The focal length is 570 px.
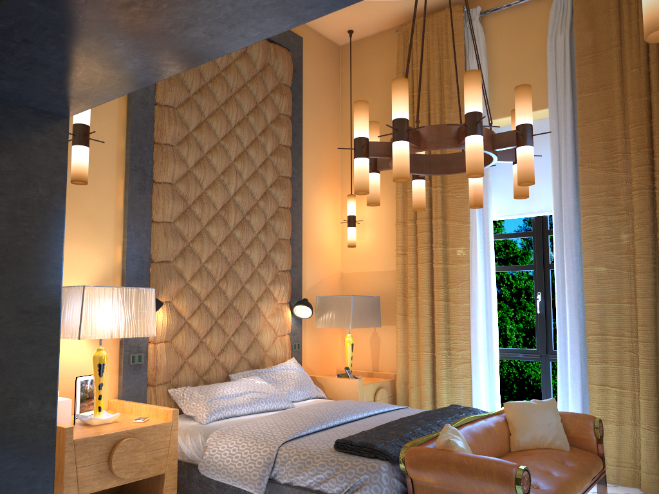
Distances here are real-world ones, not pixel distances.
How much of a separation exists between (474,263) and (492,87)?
1.61 m

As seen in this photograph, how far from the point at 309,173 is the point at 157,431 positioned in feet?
10.3

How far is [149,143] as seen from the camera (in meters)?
4.16

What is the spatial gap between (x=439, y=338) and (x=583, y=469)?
1909 millimetres

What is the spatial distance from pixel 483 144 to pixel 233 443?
224 centimetres

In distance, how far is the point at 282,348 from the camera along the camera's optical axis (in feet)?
16.7

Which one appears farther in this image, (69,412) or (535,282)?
(535,282)

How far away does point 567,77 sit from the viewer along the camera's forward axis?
15.3 feet

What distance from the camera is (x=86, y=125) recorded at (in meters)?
3.07

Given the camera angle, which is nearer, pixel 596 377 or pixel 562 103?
pixel 596 377

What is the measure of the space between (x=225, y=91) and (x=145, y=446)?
288 cm

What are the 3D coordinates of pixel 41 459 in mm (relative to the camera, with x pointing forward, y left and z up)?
(2254, 1137, -793)

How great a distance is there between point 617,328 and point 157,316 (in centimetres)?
340

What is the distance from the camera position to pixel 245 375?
464cm

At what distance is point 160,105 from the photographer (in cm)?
425

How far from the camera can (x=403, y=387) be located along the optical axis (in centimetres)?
530

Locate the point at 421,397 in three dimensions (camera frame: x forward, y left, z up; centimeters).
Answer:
(513, -83, -125)

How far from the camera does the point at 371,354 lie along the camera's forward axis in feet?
18.9

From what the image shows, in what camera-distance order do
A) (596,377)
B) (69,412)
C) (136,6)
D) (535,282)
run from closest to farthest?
1. (136,6)
2. (69,412)
3. (596,377)
4. (535,282)

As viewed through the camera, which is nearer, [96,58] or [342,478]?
[96,58]

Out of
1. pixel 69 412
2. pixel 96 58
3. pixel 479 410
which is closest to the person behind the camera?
pixel 96 58

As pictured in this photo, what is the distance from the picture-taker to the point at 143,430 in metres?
3.25

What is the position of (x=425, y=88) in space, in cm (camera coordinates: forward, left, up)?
(537, -91, 161)
